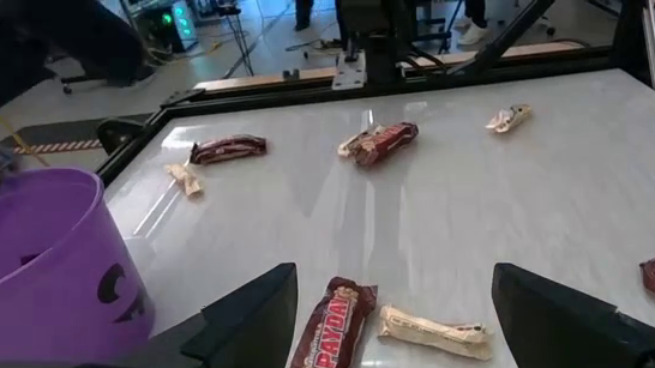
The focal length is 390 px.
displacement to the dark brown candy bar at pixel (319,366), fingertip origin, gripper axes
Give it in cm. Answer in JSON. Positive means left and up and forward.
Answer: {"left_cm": 3.6, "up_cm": -10.9, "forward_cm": 9.5}
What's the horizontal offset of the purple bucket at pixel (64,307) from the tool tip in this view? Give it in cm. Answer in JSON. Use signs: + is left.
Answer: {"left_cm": 18.5}
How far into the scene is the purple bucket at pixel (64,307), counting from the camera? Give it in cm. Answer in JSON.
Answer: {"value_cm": 22.5}
